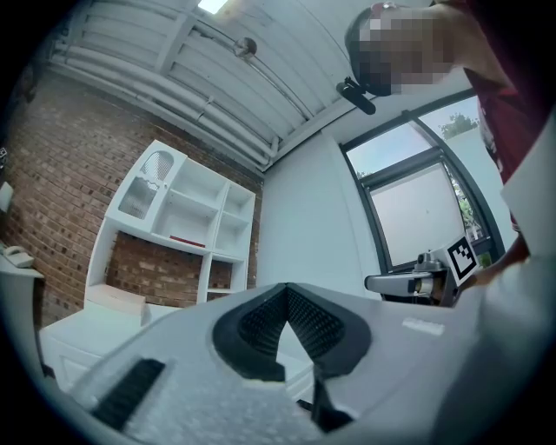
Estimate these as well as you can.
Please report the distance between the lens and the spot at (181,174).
It's 97.8 centimetres away.
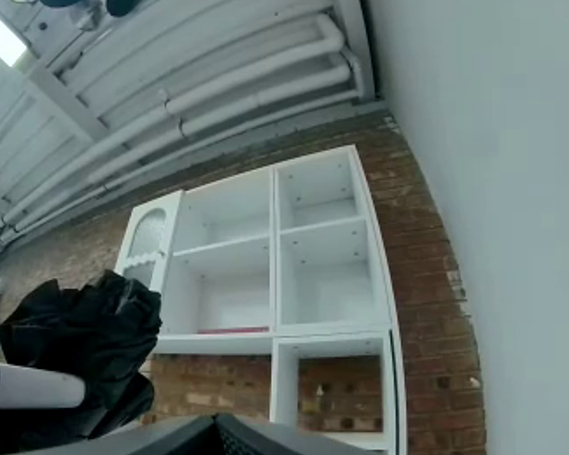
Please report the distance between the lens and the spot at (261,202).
It's 119.1 centimetres away.
